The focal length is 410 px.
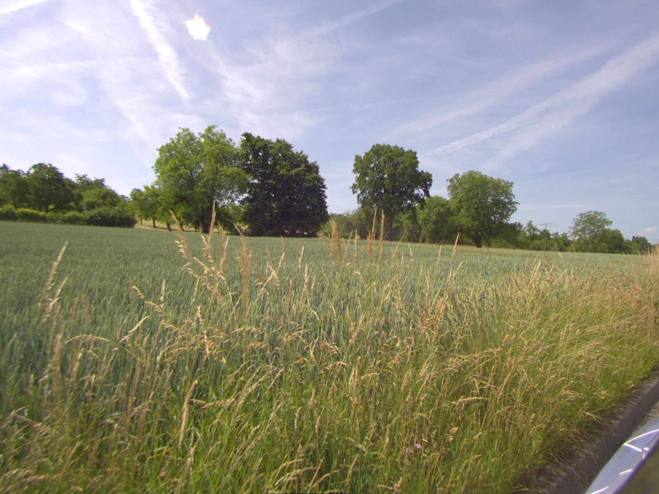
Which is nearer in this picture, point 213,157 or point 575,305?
point 575,305

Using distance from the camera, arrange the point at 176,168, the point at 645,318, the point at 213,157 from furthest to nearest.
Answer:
the point at 213,157, the point at 176,168, the point at 645,318

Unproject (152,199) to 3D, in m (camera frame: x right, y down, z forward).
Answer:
(-21.34, -5.54, 48.09)

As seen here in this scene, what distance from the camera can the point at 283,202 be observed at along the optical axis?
49.0 m

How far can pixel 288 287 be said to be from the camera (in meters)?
5.10

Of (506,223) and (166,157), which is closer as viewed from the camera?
(166,157)

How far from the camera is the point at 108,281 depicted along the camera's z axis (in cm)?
418

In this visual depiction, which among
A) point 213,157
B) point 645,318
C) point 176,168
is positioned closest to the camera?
point 645,318

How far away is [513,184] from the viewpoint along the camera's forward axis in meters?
79.4

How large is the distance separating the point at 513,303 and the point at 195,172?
4506 cm

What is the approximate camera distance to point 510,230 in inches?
3044

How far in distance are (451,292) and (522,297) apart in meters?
0.78

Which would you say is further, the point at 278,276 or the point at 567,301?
the point at 278,276

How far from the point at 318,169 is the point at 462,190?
1373 inches

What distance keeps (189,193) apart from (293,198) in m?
12.6

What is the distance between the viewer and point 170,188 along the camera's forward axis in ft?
146

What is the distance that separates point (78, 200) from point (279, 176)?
1513 inches

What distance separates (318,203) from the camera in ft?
169

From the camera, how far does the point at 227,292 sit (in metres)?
4.48

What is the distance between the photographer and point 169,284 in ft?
14.3

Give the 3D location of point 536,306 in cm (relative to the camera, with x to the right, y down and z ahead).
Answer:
(272, 76, 556)

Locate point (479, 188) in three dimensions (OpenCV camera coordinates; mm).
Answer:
(28149, -10544, 78309)

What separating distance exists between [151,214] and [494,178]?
60.4 meters
